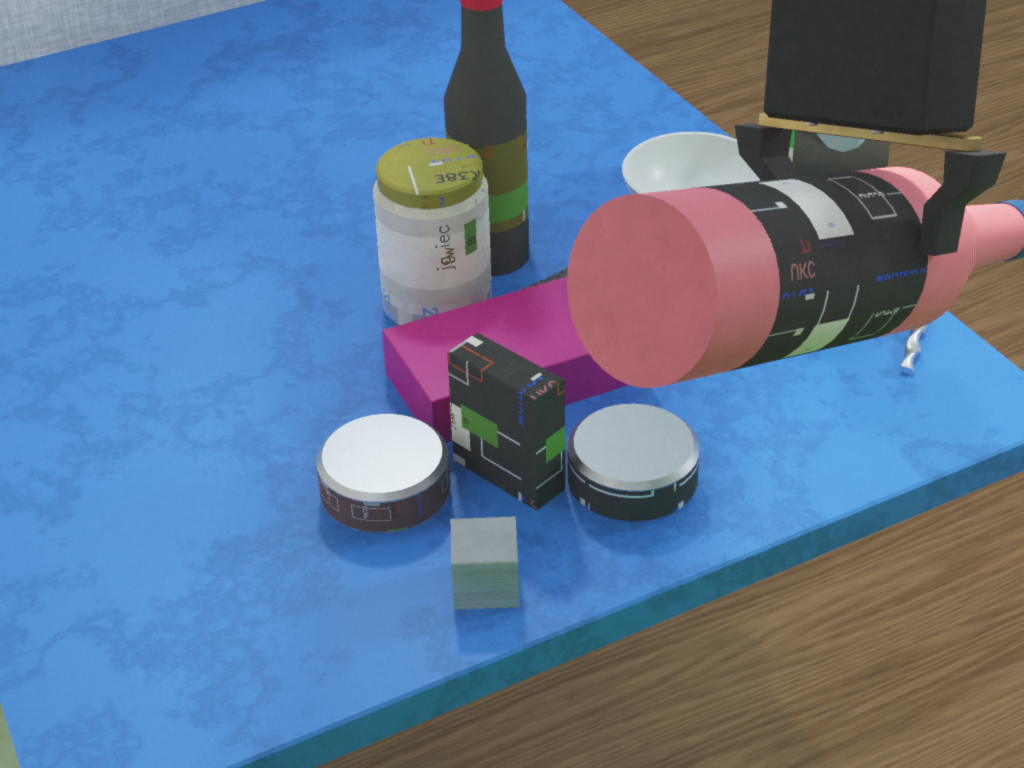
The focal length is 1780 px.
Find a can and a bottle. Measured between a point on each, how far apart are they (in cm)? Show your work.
Can: at (633, 463), depth ≈ 112.5 cm
Bottle: at (768, 270), depth ≈ 68.9 cm
Gap in the image plane ≈ 9.7 cm
Depth gap = 112.5 - 68.9 = 43.6 cm
Total distance = sqrt(gap in the image plane^2 + depth gap^2) = sqrt(9.7^2 + 43.6^2) = 44.7 cm
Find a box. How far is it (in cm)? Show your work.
Location: (507, 420)
Opposite edges: (505, 348), (507, 492)
Size in the image = sqrt((507 - 505)^2 + (492 - 348)^2) = 144 px
Actual size ≈ 9.8 cm
Depth = focal length * actual size / size in the image = 1780 * 9.8 / 144 = 121.1 cm
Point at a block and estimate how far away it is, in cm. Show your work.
Location: (484, 563)
Opposite edges: (482, 518), (486, 608)
Size in the image = sqrt((486 - 482)^2 + (608 - 518)^2) = 90 px
Actual size ≈ 5.4 cm
Depth = focal length * actual size / size in the image = 1780 * 5.4 / 90 = 106.8 cm
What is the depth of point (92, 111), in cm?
156.0
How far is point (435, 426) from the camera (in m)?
1.185
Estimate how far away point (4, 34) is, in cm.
161.2
